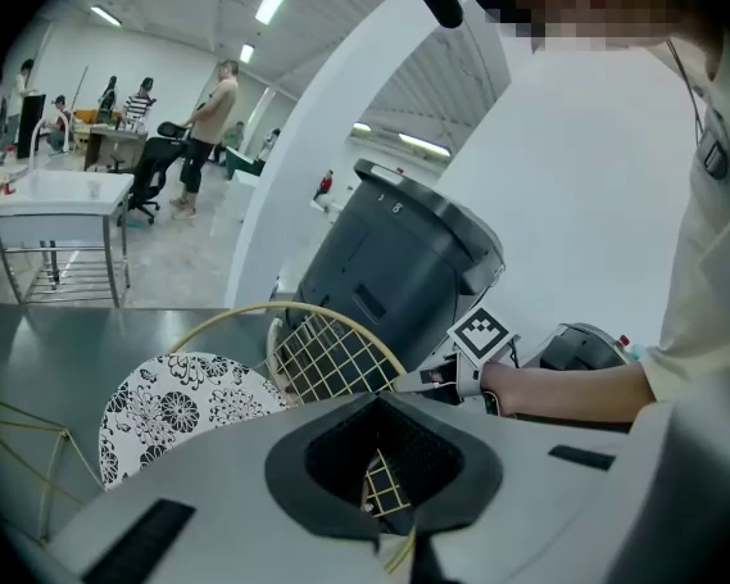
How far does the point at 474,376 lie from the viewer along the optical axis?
0.716ft

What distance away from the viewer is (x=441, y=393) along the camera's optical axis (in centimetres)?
24.0

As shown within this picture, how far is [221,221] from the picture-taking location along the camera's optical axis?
1.836 metres

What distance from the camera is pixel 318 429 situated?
0.063 meters

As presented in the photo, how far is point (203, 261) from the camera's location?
4.522 ft

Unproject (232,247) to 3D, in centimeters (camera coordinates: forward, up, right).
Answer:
(175.1, 45.2, -134.1)

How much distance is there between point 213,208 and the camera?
1.857 m

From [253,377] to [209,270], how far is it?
1471 mm

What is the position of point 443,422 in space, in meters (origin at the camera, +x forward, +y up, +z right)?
(0.062, -0.050, 0.029)

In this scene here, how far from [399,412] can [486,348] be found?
20.1 cm

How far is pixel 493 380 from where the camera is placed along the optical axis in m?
0.220

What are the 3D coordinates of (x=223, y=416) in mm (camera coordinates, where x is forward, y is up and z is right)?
(300, -244, -282)

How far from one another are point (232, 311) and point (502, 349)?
485 mm

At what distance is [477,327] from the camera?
239mm

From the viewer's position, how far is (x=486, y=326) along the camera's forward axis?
0.234 metres
